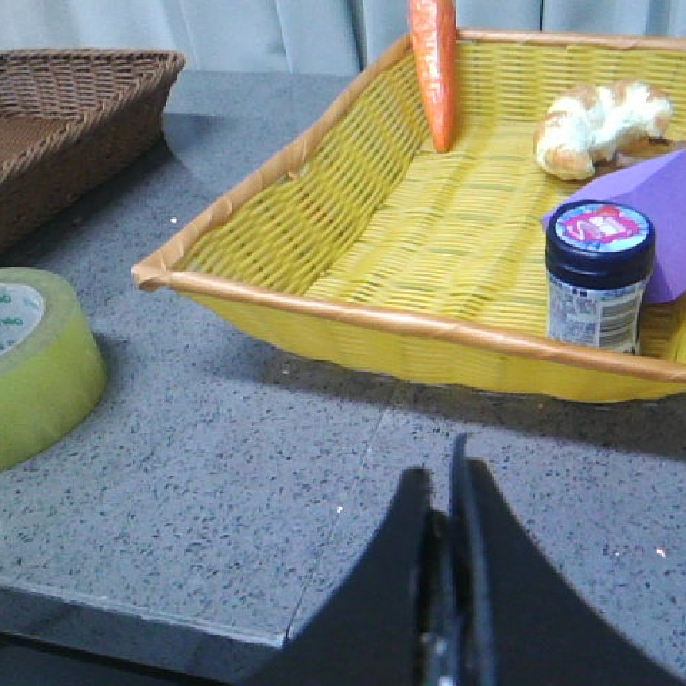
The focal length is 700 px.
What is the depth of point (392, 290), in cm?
42.2
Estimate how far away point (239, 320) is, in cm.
35.1
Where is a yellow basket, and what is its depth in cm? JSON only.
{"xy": [450, 320], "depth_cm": 29.8}
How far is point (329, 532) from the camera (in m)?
0.296
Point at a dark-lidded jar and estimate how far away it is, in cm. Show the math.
Pixel: (598, 280)
Endpoints: (545, 266), (647, 282)
Span in pixels = √((647 - 545)² + (282 - 266)²) = 103 px
Real span ≈ 4.5 cm
Distance from the camera = focal length × real span / span in pixels = 700 × 4.5 / 103 = 30.6 cm
